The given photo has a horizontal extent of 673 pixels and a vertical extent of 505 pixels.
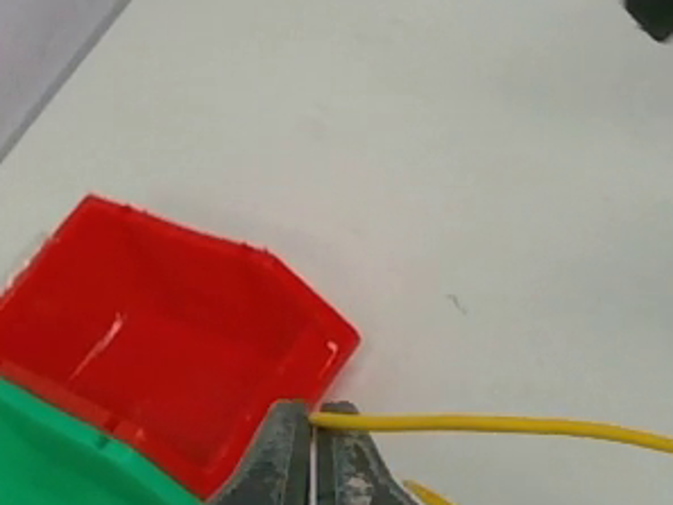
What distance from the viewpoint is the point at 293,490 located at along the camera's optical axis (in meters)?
0.106

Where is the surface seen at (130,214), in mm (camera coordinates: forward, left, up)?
(557, 117, 21)

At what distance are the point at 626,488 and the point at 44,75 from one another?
0.575 metres

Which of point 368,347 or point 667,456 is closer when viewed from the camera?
point 667,456

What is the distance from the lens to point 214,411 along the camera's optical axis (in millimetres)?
546

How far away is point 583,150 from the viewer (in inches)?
23.19

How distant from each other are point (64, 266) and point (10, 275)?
0.111m

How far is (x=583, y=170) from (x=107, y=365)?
1.007ft

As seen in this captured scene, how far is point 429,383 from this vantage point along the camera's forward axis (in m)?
0.520

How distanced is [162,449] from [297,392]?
8.0cm

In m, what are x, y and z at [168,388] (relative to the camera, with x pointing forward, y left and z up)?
(0.566, 0.098, -0.079)

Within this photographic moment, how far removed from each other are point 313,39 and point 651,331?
0.353 m

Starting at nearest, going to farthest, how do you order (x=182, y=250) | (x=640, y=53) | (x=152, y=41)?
(x=182, y=250), (x=640, y=53), (x=152, y=41)

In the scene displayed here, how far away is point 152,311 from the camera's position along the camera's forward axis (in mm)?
603

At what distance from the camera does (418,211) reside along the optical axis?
59.7cm

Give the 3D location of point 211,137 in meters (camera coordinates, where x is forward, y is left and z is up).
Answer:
(0.697, 0.088, 0.081)

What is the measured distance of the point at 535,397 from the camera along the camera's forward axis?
496mm

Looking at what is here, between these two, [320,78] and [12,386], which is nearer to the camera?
[12,386]

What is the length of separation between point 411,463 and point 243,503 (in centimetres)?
40.4

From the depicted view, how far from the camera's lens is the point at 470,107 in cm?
64.1

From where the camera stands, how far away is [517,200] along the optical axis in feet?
1.904

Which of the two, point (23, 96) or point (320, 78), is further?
point (23, 96)

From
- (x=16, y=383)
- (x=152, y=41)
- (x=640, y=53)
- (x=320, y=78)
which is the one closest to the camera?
(x=16, y=383)
